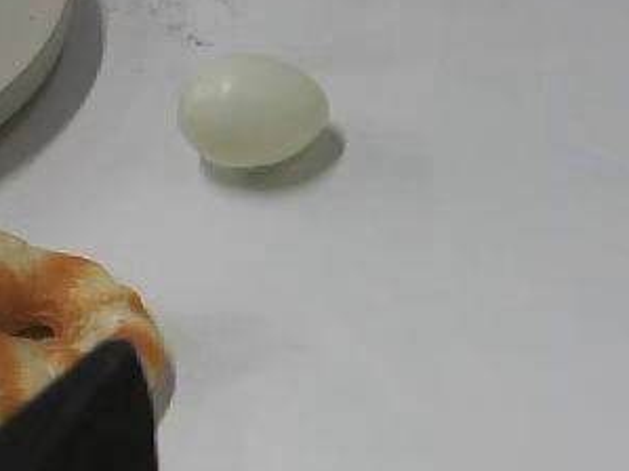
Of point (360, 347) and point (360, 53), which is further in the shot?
point (360, 53)

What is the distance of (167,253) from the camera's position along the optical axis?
0.420m

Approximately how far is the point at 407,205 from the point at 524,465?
121 mm

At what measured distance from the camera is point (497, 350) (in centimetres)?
38.1

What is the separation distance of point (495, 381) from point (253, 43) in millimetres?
206

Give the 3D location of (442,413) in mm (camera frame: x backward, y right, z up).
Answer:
(-369, 46, -64)

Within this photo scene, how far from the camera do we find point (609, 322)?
0.384 metres

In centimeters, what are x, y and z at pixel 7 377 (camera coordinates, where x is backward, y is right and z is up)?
(-34.2, -9.6, -4.4)

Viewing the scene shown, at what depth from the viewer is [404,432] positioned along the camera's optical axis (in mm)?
366

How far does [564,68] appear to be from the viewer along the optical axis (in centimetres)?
46.2

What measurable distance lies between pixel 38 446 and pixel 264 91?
1.039ft

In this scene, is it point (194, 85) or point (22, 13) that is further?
point (22, 13)

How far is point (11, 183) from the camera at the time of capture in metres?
0.447

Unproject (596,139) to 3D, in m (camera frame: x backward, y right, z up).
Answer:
(-0.436, 0.122, 0.041)

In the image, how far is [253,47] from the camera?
48.6 cm

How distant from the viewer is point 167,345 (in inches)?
15.56

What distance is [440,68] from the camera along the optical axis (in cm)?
46.9

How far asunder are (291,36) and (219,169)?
0.277 ft

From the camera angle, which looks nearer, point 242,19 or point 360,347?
point 360,347

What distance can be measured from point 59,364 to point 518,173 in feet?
0.647

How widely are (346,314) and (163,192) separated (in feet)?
0.321
